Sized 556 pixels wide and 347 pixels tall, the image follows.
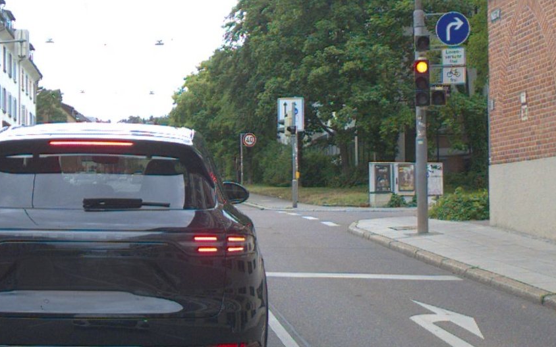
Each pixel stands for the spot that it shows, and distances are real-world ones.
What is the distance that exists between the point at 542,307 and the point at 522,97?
809cm

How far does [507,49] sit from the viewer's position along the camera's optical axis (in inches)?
770

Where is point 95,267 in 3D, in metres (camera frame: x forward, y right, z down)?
(5.21, -0.90, 0.44)

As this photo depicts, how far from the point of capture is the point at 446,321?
33.5 ft

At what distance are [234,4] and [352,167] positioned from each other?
32.9 feet

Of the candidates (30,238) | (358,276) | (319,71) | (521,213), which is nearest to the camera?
(30,238)

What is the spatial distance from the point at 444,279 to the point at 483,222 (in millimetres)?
7631

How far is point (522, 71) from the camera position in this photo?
62.1 feet

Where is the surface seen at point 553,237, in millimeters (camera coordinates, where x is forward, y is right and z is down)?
(17576, 4370, 969)

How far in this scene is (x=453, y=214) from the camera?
76.1ft

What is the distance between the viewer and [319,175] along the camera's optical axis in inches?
2411

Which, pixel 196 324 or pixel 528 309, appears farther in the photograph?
pixel 528 309

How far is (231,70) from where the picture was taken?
61.1 m

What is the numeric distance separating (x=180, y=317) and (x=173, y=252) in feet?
1.03

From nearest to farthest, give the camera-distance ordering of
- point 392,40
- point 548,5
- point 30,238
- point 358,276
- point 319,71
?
1. point 30,238
2. point 358,276
3. point 548,5
4. point 319,71
5. point 392,40

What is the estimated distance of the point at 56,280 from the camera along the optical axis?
16.9 feet

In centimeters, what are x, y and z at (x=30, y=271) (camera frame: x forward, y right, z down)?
(528, -124, 47)

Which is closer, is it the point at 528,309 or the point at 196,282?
the point at 196,282

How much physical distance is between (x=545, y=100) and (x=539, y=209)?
5.67ft

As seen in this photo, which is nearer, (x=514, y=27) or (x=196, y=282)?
(x=196, y=282)

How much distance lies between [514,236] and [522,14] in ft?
12.1

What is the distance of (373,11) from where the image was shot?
42.7 m

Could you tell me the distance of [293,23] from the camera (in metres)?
44.3
